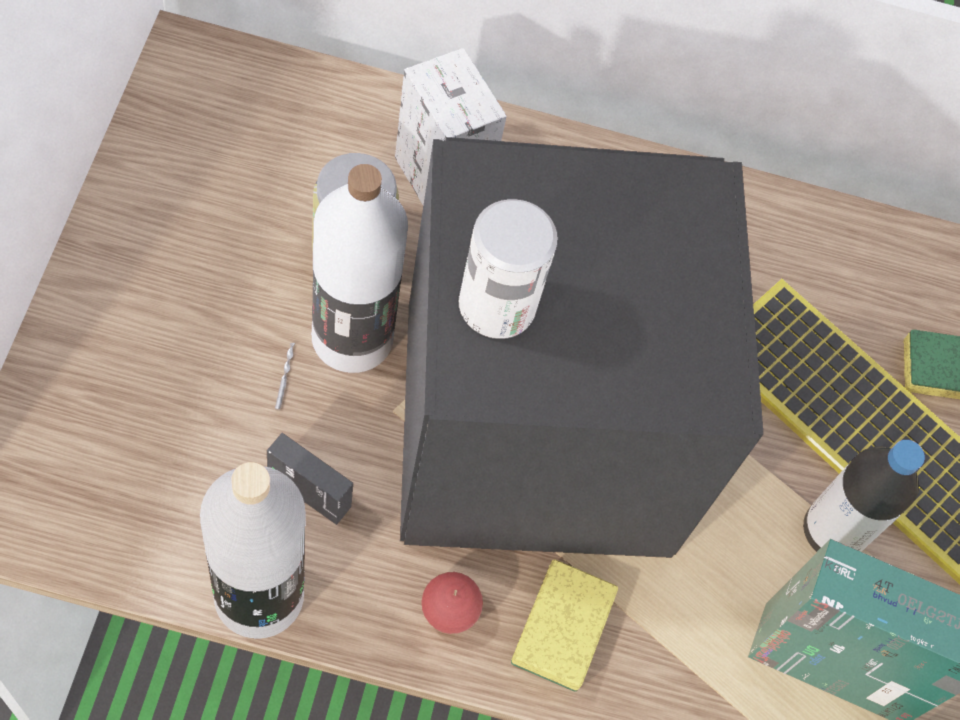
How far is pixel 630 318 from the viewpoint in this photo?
49.61 inches

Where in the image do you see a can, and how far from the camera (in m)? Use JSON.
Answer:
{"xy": [507, 268], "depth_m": 1.130}

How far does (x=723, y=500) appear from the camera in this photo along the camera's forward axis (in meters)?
1.542

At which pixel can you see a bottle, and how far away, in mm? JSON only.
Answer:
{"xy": [865, 496], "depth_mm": 1396}

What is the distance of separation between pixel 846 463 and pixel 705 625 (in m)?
0.243

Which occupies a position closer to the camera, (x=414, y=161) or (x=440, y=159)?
(x=440, y=159)

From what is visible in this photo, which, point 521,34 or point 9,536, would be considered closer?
point 9,536

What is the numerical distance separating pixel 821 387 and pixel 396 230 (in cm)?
53.3

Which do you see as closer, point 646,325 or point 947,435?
point 646,325

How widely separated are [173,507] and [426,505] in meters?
0.276

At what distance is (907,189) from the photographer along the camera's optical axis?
1.779 m

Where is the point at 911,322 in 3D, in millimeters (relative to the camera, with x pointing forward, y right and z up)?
(1668, 492, 43)

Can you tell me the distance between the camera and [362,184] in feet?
4.263

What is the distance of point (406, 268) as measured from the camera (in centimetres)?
162.4

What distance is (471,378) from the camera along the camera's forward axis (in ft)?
3.996

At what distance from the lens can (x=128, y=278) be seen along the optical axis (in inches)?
62.21

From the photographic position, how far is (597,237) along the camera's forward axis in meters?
1.292

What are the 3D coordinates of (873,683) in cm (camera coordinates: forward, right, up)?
(139.4, 37.5, -30.8)

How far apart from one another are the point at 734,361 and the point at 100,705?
136.0 centimetres
